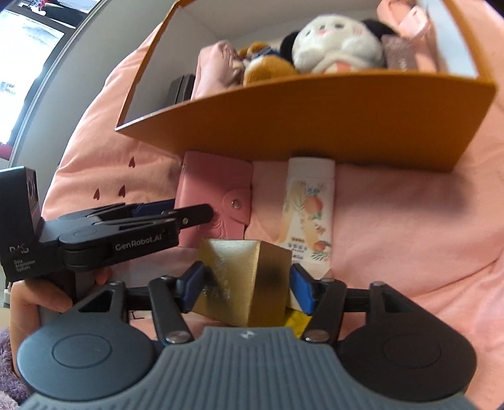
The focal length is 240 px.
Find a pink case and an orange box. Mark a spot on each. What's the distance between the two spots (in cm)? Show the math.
Pink case: at (219, 181), depth ≈ 24.1 cm
Orange box: at (415, 120), depth ≈ 9.1 cm
Gap across the image ≈ 11.6 cm
Depth gap = 24.1 - 9.1 = 15.0 cm
Distance = √(gap across the image² + depth gap²) = √(11.6² + 15.0²) = 19.0 cm
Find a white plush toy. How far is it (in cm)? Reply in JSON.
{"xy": [335, 43], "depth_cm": 13.4}
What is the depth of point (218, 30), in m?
0.28
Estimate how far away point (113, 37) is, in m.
1.02
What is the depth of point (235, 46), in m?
0.29
